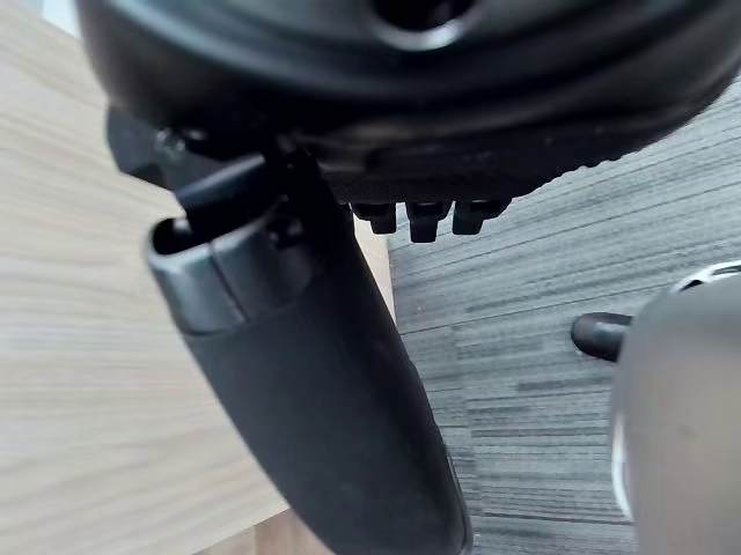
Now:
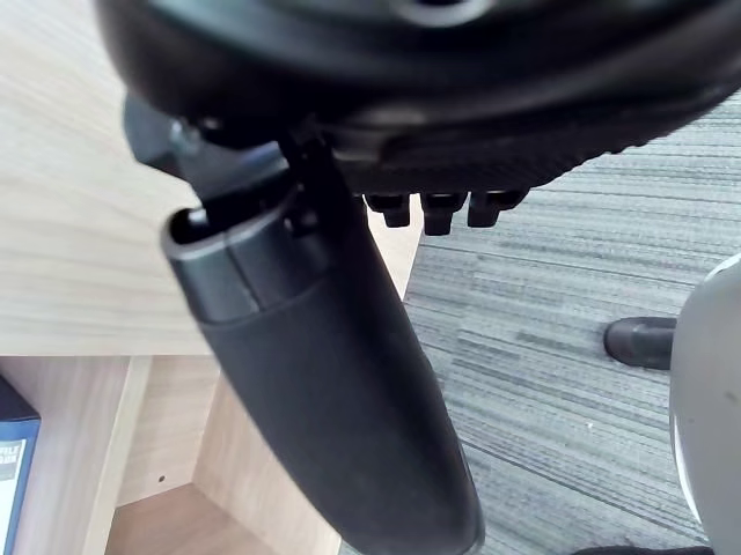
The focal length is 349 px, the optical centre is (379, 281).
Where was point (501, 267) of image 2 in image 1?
[477, 329]
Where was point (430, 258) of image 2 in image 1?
[411, 343]
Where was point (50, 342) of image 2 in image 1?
out of view
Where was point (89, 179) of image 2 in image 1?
[84, 445]
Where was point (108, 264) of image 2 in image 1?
[116, 507]
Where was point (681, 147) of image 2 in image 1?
[573, 179]
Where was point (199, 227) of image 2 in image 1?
on the gripper
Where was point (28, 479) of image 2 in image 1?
out of view
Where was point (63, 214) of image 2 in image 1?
[70, 484]
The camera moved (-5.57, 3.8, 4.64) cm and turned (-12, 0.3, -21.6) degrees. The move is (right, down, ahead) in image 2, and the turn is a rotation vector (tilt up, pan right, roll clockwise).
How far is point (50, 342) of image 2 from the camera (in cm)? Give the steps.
Match in image 1: out of view, so can't triangulate
Depth: about 20.0 cm
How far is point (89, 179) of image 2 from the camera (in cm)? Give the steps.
Match in image 1: (84, 445)
Lens distortion: small
With the camera's turn undone = (84, 445) rotated by (12, -0.3, 21.6) degrees = (68, 252)
Parallax in y = 252 - 179 = 73 px
Pixels from centre = 252 - 281 = -29 px
Depth = (focal length * move down - pixels from centre * move ahead) / parallax = (349 * 3.8 - (-29) * 4.64) / 73 = (1326.2 - (-134.56)) / 73 = 1460.76 / 73 = 20.0 cm
